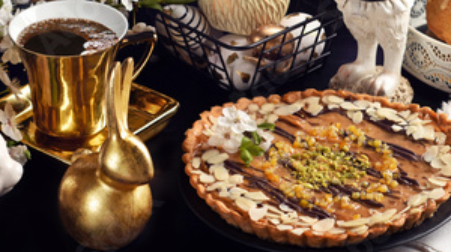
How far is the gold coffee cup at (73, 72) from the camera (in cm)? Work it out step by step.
Edges: (9, 37), (156, 38)
Real span ≈ 17.2 cm
Span in pixels = sqrt((156 - 9)^2 + (38 - 37)^2) = 147 px
Focal length ≈ 900 px
Depth = focal length * real span / span in pixels = 900 * 17.2 / 147 = 105.3 cm
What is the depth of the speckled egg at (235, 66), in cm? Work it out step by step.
Edges: (236, 35), (236, 90)
Real span ≈ 7.3 cm
Span in pixels = 90 - 35 = 55 px
Depth = focal length * real span / span in pixels = 900 * 7.3 / 55 = 119.5 cm
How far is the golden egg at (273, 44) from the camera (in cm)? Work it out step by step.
Edges: (249, 38), (293, 38)
Real span ≈ 5.9 cm
Span in pixels = 293 - 249 = 44 px
Depth = focal length * real span / span in pixels = 900 * 5.9 / 44 = 120.7 cm
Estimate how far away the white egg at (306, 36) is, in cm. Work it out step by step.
Edges: (299, 12), (312, 60)
Real span ≈ 6.8 cm
Span in pixels = sqrt((312 - 299)^2 + (60 - 12)^2) = 50 px
Depth = focal length * real span / span in pixels = 900 * 6.8 / 50 = 122.4 cm
